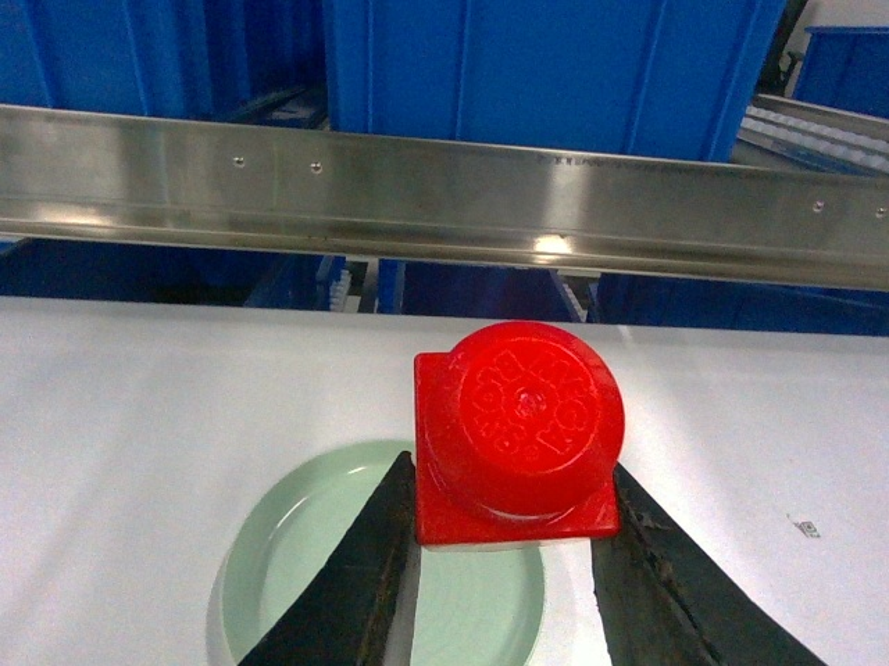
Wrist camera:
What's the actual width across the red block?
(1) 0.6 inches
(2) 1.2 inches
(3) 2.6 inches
2
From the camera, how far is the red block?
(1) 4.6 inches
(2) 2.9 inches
2
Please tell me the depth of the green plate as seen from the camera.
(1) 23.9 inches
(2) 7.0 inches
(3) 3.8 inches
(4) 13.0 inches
4
